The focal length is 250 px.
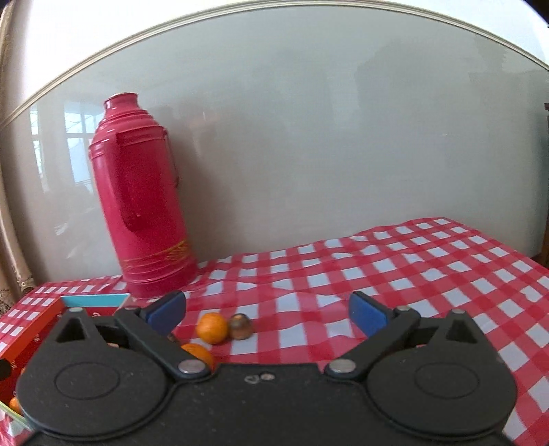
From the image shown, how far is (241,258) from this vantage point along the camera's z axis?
0.498 m

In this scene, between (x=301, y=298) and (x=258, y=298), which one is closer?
(x=301, y=298)

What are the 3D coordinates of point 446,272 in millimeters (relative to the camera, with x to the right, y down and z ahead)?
(265, 58, 308)

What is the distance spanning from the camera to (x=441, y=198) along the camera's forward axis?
1.680 feet

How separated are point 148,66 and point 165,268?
428 millimetres

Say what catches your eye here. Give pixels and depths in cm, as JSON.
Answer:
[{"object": "brown fruit", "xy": [241, 326], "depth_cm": 27.7}]

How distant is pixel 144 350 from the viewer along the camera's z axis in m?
0.064

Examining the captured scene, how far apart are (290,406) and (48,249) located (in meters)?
0.806

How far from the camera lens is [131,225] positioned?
351mm

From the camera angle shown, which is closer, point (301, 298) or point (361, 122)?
point (301, 298)

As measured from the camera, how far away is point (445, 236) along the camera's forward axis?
16.26 inches

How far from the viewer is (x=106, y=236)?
1.735 ft

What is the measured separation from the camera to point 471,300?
23.8 cm

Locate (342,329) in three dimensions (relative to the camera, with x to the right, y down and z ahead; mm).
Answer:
(83, 107, 263)

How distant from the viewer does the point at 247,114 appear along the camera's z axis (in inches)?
18.17

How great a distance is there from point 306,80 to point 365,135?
0.539 ft

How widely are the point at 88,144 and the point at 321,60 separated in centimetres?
54.8
